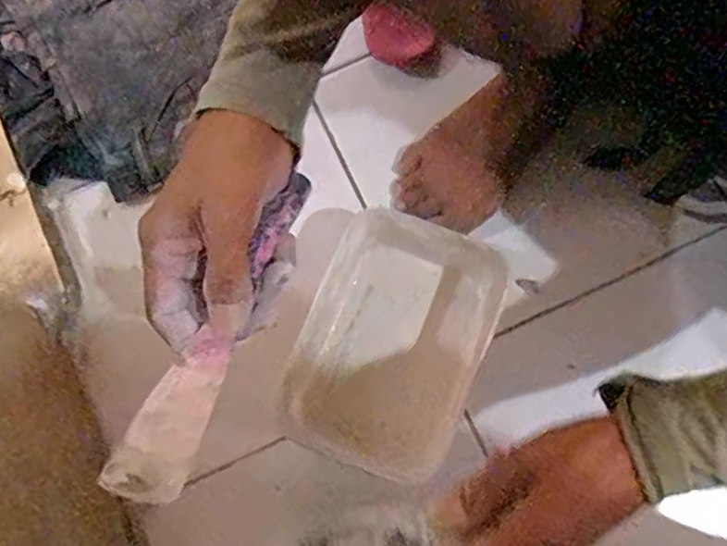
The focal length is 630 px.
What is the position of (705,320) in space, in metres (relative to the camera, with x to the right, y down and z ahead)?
(0.301, 0.042, 0.555)

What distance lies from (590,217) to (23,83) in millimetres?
547

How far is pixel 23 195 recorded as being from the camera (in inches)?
23.13

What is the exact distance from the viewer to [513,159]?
21.79 inches

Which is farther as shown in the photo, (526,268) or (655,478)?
(526,268)

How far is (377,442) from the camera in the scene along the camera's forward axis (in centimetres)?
53.8

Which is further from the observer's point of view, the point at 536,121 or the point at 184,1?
the point at 184,1

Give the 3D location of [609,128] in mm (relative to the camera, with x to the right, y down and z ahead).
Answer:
(215, -127, 551)

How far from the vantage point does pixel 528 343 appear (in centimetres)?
56.5

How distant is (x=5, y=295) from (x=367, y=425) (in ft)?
1.101

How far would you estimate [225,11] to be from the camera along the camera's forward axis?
62.2 cm

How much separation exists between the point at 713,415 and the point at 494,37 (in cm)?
33.7

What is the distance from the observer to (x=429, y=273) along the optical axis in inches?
22.41

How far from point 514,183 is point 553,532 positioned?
318 mm

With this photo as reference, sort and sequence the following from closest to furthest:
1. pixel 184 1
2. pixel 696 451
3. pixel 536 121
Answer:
pixel 696 451 < pixel 536 121 < pixel 184 1

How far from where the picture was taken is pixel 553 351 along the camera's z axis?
564 mm

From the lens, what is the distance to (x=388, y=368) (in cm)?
55.8

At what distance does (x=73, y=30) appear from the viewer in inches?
24.41

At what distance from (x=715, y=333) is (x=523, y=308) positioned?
0.542ft

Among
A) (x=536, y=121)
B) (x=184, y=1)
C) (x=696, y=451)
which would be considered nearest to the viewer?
(x=696, y=451)

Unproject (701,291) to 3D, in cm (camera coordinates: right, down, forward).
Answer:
(30.0, 1.7, 55.8)

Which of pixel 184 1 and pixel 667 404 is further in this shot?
pixel 184 1

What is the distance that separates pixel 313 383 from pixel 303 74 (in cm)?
28.5
